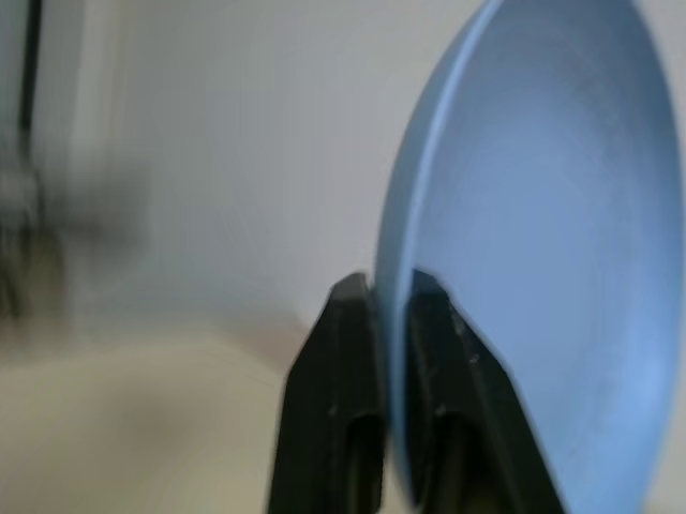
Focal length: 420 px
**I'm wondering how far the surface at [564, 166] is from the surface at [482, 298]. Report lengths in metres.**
0.058 metres

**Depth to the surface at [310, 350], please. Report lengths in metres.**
0.067 metres

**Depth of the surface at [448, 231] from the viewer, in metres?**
0.112 metres

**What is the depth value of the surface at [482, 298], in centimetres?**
13.0 centimetres

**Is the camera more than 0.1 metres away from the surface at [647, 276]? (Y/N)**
Y

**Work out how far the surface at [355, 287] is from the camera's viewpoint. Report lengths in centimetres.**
7.7 centimetres

